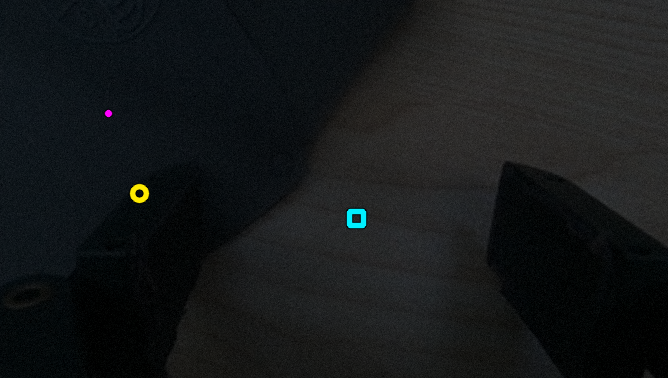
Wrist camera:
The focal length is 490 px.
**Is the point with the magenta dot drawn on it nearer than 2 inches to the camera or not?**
no

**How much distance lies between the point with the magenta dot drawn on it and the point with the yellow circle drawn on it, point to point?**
Best guess: 1.2 inches.

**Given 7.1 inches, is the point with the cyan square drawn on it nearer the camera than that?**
yes

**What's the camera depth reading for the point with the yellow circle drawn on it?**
Roughly 3.2 inches.

